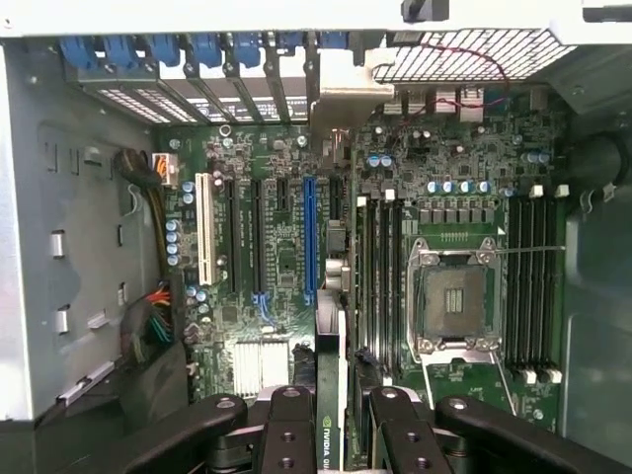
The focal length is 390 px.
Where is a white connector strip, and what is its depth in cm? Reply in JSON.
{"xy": [202, 178], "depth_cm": 29.5}
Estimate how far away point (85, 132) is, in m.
0.215
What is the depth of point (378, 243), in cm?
31.1
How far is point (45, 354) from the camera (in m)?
0.180
